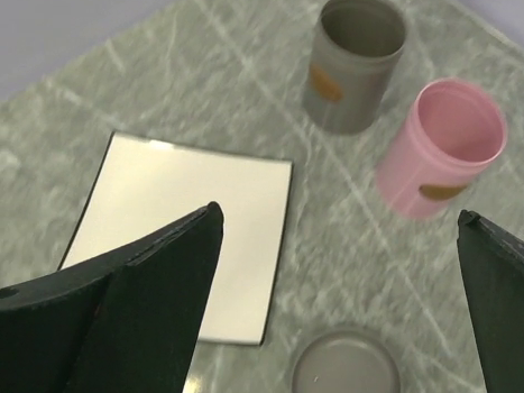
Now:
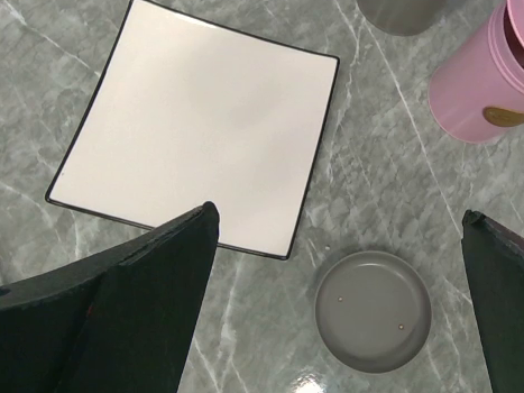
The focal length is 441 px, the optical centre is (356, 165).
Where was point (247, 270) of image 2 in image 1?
[226, 362]
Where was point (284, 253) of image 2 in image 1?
[259, 338]
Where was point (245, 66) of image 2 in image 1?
[212, 178]
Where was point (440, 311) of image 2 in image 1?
[412, 379]
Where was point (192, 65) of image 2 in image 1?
[166, 183]
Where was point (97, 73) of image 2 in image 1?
[82, 200]
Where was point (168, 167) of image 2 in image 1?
hidden
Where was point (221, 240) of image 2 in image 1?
[200, 336]
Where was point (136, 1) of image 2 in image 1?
[116, 135]
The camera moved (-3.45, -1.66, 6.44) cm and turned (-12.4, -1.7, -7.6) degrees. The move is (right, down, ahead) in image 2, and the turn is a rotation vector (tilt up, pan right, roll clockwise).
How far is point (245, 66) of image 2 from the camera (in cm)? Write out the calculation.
Match in image 1: (212, 178)
Lens distortion: small
With the camera's turn undone = (212, 178) rotated by (12.4, 1.7, 7.6) degrees = (229, 63)
Parallax in x = 229 - 245 = -16 px
Pixels from centre = 229 - 356 = -127 px
Depth = (focal length * move right - pixels from centre * move ahead) / parallax = (441 * (-3.45) - (-127) * 6.44) / (-16) = (-1521.45 - (-817.88)) / (-16) = -703.57 / (-16) = 44.0 cm
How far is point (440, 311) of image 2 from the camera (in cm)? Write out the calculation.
Match in image 1: (412, 379)
Lens distortion: small
With the camera's turn undone = (412, 379) rotated by (12.4, 1.7, 7.6) degrees = (400, 277)
Parallax in x = 400 - 440 = -40 px
Pixels from centre = 400 - 356 = 44 px
Depth = (focal length * move right - pixels from centre * move ahead) / parallax = (441 * (-3.45) - 44 * 6.44) / (-40) = (-1521.45 - 283.36) / (-40) = -1804.81 / (-40) = 45.1 cm
